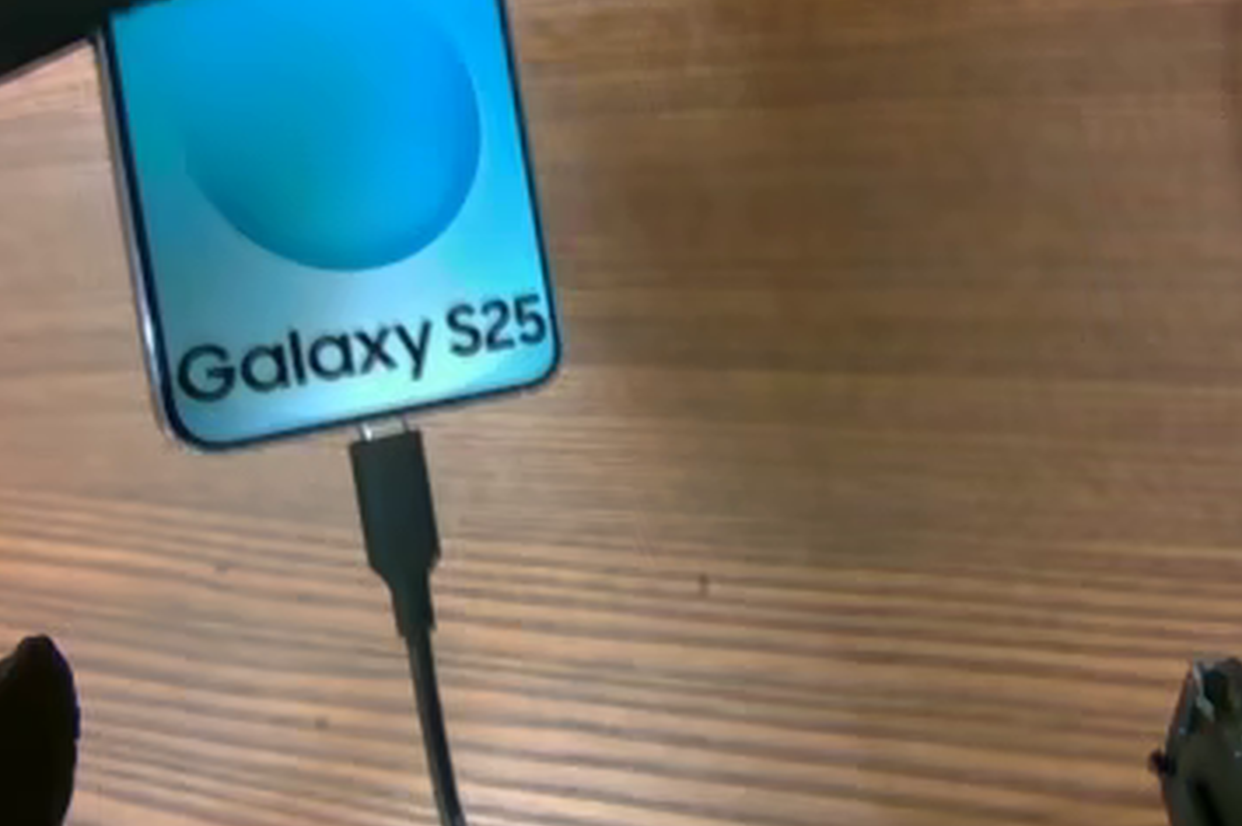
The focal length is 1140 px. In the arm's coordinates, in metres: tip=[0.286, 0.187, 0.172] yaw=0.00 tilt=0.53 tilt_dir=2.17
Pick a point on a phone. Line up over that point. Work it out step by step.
Phone: pixel (309, 85)
Going straight down, the gripper lands at: (870, 444)
Error right in the picture ≈ -0.079 m
Error up in the picture ≈ 0.069 m
Picture right, in the arm's axes = (cos(yaw), sin(yaw)) = (cos(0.00), sin(0.00)) = (1.000, 0.000)
Picture up, in the arm's axes = (-sin(yaw), cos(yaw)) = (0.000, 1.000)
Move = error right × picture right + error up × picture up = -0.079 × (1.000, 0.000) + 0.069 × (0.000, 1.000) = (-0.079, 0.069) m
New position = tip + move = (0.286, 0.187) + (-0.079, 0.069) = (0.207, 0.256) m
Length of the move = √((-0.079)² + 0.069²) = 0.105 m
Lined up before moving (within 0.02 m)? 0.105 ≥ 0.02, so no
